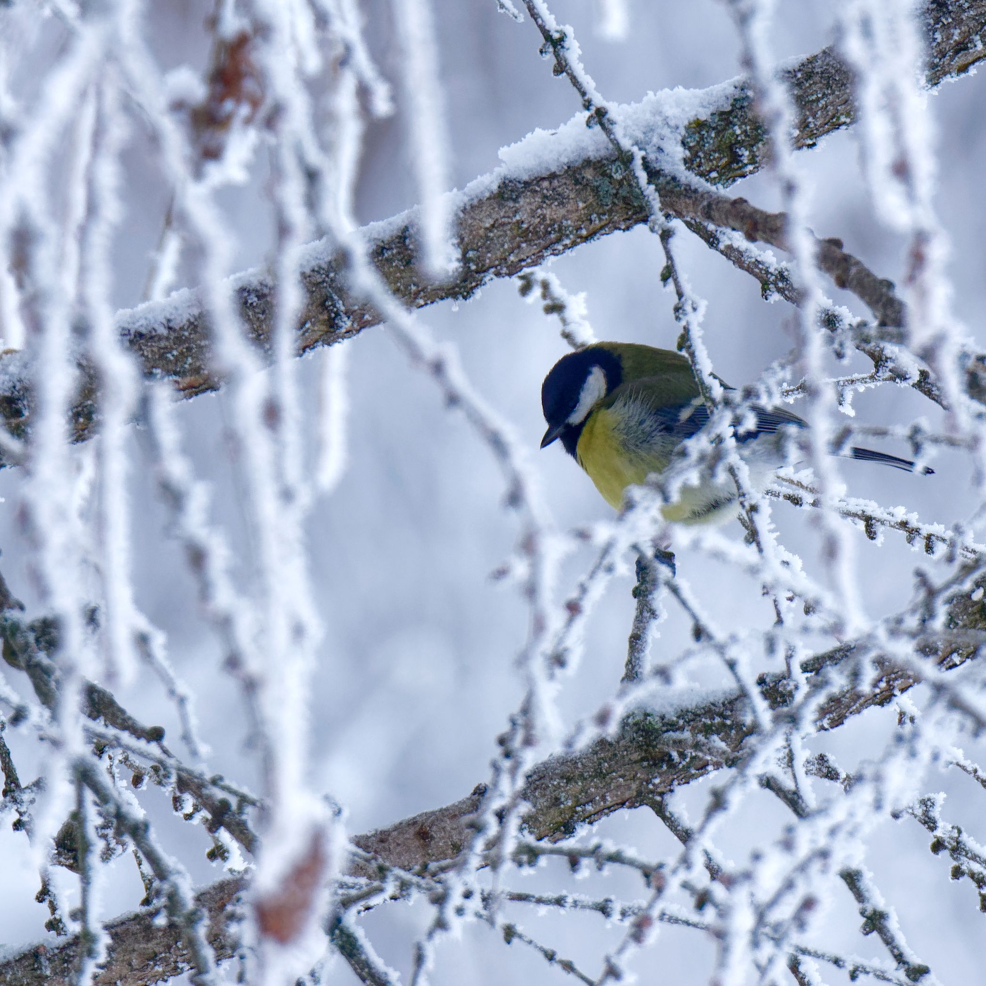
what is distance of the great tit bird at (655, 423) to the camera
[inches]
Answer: ~19.9 inches
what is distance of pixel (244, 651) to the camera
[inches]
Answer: ~7.2 inches
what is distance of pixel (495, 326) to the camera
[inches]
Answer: ~27.7 inches
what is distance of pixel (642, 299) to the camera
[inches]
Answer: ~28.3 inches
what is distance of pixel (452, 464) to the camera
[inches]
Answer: ~27.4 inches
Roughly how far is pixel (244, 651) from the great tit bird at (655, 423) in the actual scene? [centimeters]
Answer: ~33.2 centimeters
